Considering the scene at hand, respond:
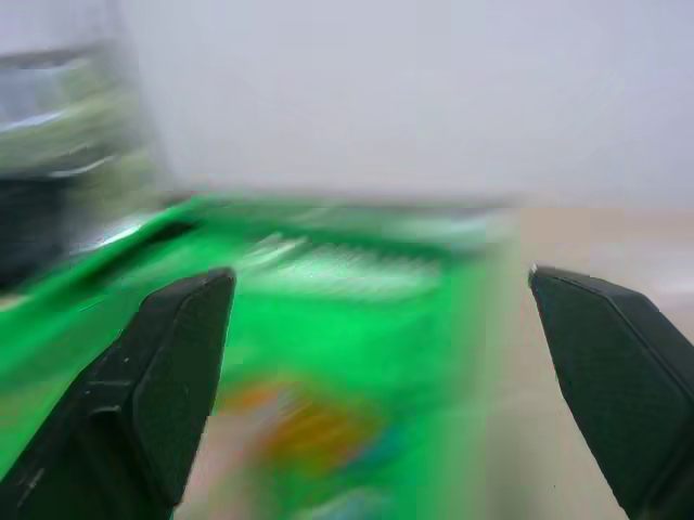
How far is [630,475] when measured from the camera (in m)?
0.067

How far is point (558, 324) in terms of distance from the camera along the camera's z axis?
0.089 metres

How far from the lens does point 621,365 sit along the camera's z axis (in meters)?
0.067

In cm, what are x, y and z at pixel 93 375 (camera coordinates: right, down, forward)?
(-3.6, 1.6, 6.0)

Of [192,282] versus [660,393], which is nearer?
[660,393]

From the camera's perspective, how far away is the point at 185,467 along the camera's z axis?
0.072 metres

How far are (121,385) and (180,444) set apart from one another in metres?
0.018

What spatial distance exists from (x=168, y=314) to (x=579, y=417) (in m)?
0.079

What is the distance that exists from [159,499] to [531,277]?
91 millimetres

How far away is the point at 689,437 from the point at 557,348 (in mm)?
33

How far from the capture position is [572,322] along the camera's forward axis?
0.082 m

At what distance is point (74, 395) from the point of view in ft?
0.189

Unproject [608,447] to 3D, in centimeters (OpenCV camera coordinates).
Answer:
(4.5, 3.2, 7.2)

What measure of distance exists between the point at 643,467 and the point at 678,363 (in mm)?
17

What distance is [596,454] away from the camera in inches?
3.03

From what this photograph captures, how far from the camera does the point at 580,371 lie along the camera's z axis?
7.9cm

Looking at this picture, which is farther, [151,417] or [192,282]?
[192,282]

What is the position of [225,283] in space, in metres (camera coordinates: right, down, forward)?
(-0.027, 0.005, 0.095)

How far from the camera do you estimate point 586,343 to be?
0.252 feet
